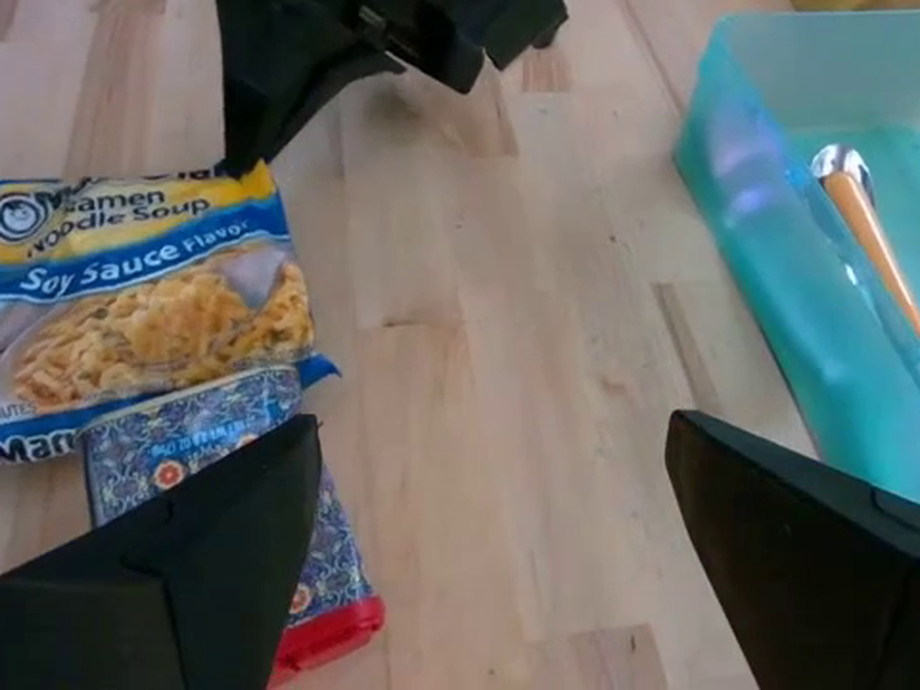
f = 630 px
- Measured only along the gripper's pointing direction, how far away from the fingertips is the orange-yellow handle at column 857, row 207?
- 20.1 cm
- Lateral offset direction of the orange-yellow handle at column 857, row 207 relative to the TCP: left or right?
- Right
